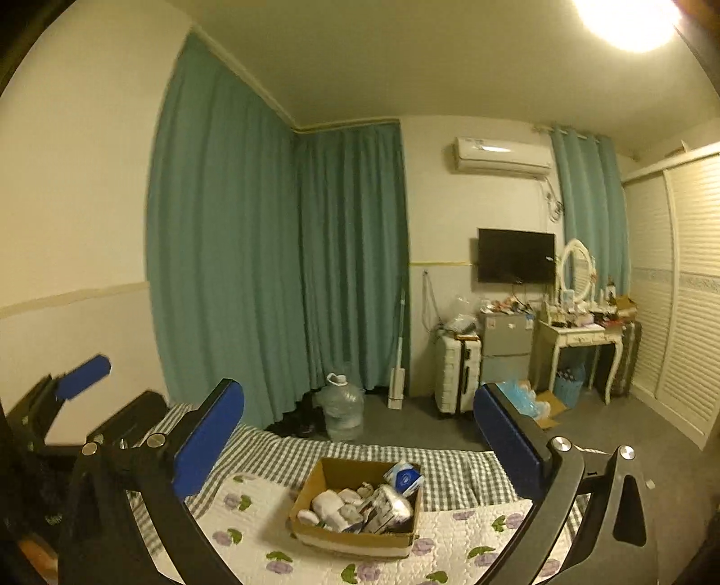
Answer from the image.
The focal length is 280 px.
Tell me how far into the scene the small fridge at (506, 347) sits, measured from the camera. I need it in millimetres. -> It's roughly 1897 millimetres from the lens.
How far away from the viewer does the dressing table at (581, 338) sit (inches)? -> It's about 66.7 inches away.
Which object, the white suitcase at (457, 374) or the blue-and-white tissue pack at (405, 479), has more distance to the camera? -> Probably the white suitcase.
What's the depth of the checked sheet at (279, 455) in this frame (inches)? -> Roughly 27.1 inches.
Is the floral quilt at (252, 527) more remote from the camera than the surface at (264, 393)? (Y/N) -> N
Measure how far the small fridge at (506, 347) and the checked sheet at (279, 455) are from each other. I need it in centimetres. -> 182.5 centimetres
